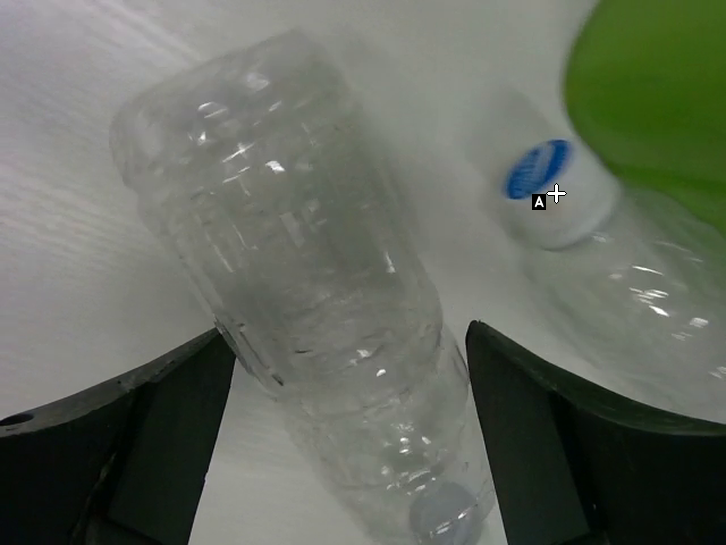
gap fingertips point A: 7.9 centimetres
